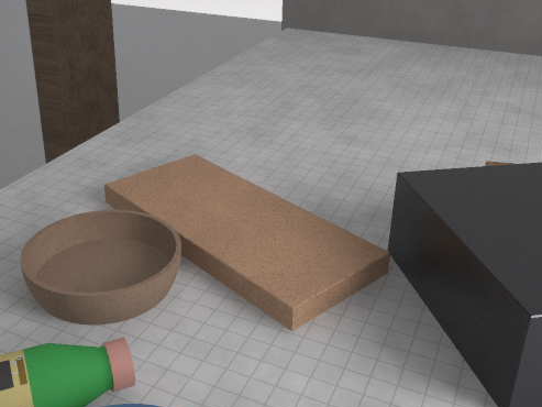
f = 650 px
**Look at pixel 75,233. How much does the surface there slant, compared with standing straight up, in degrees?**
13 deg

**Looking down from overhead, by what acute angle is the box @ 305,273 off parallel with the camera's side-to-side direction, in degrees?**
46 deg

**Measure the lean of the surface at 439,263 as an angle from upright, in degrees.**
0 deg

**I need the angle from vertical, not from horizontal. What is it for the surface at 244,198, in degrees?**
90 deg

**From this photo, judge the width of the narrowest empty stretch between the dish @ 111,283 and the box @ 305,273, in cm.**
0.8 cm

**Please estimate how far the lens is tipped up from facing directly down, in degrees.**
62 deg

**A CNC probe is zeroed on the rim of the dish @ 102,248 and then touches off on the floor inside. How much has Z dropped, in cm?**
2.4 cm

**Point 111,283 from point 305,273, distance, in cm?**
14.9 cm

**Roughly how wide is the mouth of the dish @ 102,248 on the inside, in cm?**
11.5 cm

